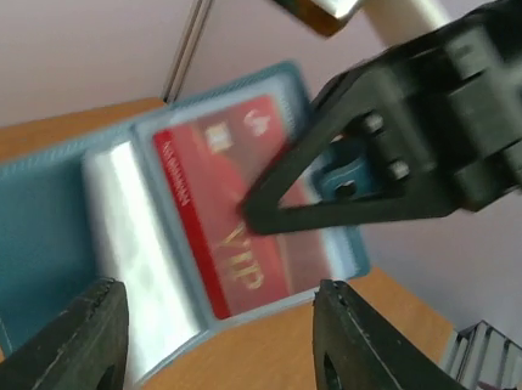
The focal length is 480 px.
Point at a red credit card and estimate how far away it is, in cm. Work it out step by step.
Pixel: (214, 153)
Endpoints: (212, 113), (276, 300)
Span in pixels = √((276 − 212)² + (300 − 113)²) = 198 px
Actual span ≈ 8.5 cm
Distance from the camera = focal length × actual span ÷ span in pixels = 480 × 8.5 ÷ 198 = 20.6 cm
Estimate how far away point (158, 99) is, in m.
1.04
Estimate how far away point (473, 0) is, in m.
0.68
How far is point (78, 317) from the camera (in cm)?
7.6
